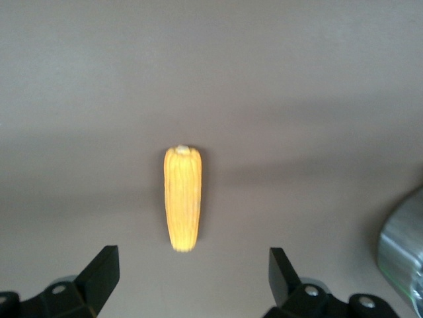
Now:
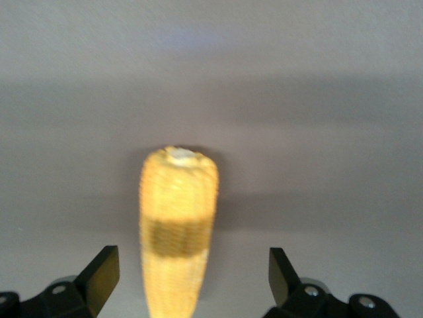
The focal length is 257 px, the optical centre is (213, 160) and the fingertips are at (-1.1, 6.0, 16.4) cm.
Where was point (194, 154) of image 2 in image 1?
[188, 147]
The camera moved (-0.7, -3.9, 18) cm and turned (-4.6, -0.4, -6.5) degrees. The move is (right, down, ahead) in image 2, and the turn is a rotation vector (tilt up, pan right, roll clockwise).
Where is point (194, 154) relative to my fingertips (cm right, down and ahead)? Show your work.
Match in image 1: (188, 147)
Lens distortion: small, but there's too little parallax to triangulate reliably
Depth by eye ≈ 16.6 cm
Right of the camera = (x − centre x) × depth ÷ focal length = (194 − 213) × 16.6 ÷ 257 = -1.2 cm
Down from the camera = (y − centre y) × depth ÷ focal length = (154 − 160) × 16.6 ÷ 257 = -0.4 cm
From the fingertips = (right, down, depth) − fingertips = (-1.2, -0.4, 16.6) − (-1.1, 6.0, 16.4) = (-0.1, -6.4, 0.2) cm
Is that point where the fingertips would close? no
